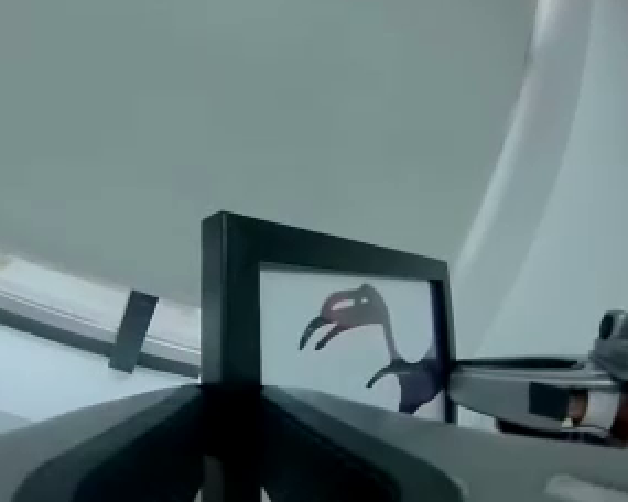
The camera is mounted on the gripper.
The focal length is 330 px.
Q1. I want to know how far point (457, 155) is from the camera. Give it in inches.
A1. 39.4 inches

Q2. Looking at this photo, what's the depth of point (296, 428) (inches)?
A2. 3.7 inches

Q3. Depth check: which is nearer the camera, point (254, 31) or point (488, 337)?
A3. point (254, 31)

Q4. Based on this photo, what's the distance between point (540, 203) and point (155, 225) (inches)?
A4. 44.4 inches

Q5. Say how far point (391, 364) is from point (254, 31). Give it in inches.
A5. 29.8 inches

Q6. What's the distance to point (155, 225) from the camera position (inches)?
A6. 27.8 inches

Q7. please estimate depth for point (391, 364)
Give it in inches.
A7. 6.7 inches

